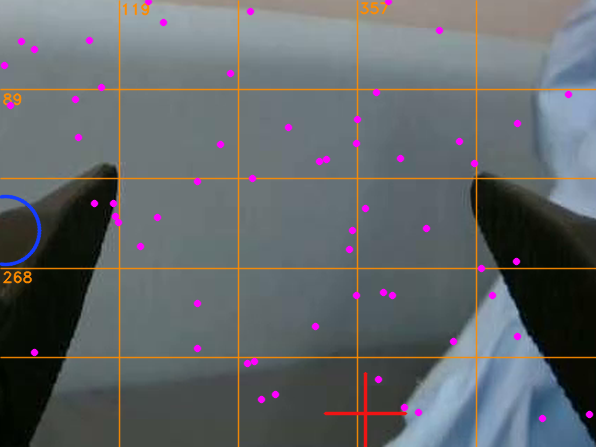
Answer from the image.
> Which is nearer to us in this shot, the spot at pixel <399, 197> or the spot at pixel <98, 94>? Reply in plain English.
Looking at the spot at pixel <399, 197> and the spot at pixel <98, 94>, what sits nearer the lens is the spot at pixel <98, 94>.
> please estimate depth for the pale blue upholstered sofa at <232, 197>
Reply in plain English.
From the viewpoint of this photo, the pale blue upholstered sofa at <232, 197> is 602 millimetres away.
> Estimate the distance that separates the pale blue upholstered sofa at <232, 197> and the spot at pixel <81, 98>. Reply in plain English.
distance from the pale blue upholstered sofa at <232, 197> to the spot at pixel <81, 98> is roughly 210 millimetres
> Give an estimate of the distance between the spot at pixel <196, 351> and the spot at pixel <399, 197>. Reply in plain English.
A straight line from the spot at pixel <196, 351> to the spot at pixel <399, 197> would be 348 millimetres long.
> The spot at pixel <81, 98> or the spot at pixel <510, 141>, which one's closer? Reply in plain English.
The spot at pixel <510, 141> and the spot at pixel <81, 98> differ in depth, and the closer of them is the spot at pixel <81, 98>.
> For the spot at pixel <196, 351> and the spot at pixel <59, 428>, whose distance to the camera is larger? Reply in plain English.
Comparing the spot at pixel <59, 428> and the spot at pixel <196, 351>, the more distant object is the spot at pixel <196, 351>.
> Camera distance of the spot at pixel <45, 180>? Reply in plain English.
In camera coordinates, the spot at pixel <45, 180> has a depth of 514 millimetres.
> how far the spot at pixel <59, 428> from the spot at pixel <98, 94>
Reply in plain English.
In the real scene, the spot at pixel <59, 428> and the spot at pixel <98, 94> are separated by 322 millimetres, point to point.
